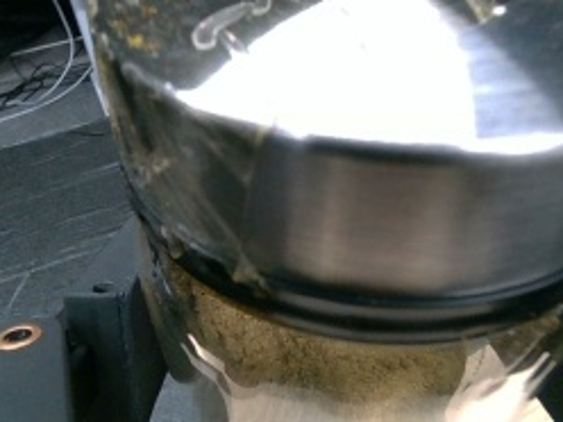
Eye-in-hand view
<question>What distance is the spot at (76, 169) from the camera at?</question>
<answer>21.0cm</answer>
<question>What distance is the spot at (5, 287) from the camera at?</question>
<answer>16.4cm</answer>
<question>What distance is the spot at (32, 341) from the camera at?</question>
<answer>6.6cm</answer>
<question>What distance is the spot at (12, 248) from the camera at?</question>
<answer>17.7cm</answer>
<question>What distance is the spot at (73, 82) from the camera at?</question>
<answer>179.2cm</answer>
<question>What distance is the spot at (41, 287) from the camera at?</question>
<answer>16.3cm</answer>
